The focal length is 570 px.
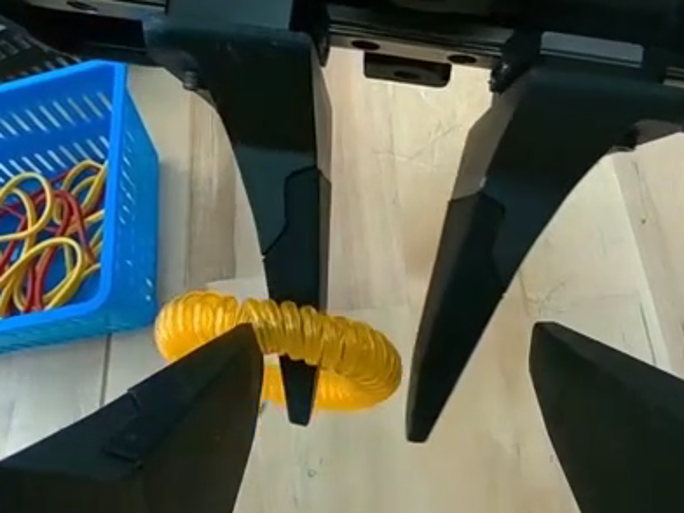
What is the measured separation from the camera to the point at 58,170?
28.2 cm

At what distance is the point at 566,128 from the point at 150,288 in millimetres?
195

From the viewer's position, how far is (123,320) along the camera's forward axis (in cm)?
22.3

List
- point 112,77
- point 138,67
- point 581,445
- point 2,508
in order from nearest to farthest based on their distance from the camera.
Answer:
point 2,508, point 581,445, point 112,77, point 138,67

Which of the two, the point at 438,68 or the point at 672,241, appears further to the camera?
the point at 672,241

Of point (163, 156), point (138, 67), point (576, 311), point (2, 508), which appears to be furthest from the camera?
point (138, 67)

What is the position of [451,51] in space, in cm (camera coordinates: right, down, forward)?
(2.2, -4.1, 11.2)

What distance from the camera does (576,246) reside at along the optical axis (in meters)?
0.22

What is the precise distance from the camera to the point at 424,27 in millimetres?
107

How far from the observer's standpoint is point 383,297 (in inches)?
9.03

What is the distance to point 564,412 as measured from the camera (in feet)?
0.31

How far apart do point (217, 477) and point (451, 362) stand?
0.166 ft

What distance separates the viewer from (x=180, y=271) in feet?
0.83

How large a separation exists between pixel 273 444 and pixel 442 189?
0.12 meters

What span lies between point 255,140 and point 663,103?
0.07 m

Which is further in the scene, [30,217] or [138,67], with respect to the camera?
[138,67]

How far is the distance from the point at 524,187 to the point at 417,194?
0.14 meters

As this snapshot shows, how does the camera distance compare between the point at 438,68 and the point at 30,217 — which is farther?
the point at 30,217

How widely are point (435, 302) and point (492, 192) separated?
0.080ft

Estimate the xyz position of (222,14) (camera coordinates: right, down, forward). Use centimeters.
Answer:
(-2.0, -4.0, 9.2)

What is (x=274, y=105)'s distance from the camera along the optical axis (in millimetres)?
99

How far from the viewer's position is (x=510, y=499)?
0.19 m

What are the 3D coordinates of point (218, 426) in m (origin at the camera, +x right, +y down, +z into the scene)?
(-0.017, 0.024, 0.080)
